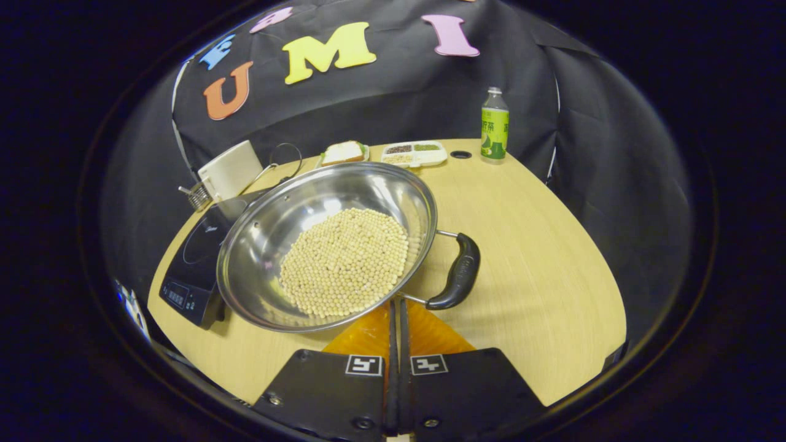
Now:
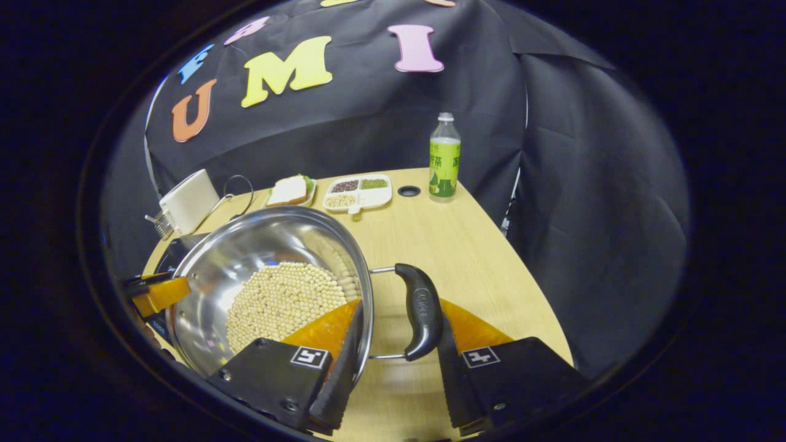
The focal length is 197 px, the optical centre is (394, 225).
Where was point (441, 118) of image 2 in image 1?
[490, 91]
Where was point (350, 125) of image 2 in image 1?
[397, 99]
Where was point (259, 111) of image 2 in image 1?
[303, 87]
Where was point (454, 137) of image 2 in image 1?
[502, 107]
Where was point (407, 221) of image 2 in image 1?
[464, 177]
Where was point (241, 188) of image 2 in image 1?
[287, 156]
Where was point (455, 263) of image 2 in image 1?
[515, 209]
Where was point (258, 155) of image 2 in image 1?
[304, 127]
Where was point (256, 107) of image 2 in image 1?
[301, 83]
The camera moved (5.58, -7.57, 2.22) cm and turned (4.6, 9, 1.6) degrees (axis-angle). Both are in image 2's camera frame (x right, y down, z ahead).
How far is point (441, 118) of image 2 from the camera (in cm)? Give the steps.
In image 1: (490, 91)
Lens distortion: too large to triangulate
Depth ≈ 31.7 cm
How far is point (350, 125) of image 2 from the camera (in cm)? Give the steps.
In image 1: (397, 99)
Lens distortion: too large to triangulate
Depth ≈ 58.8 cm
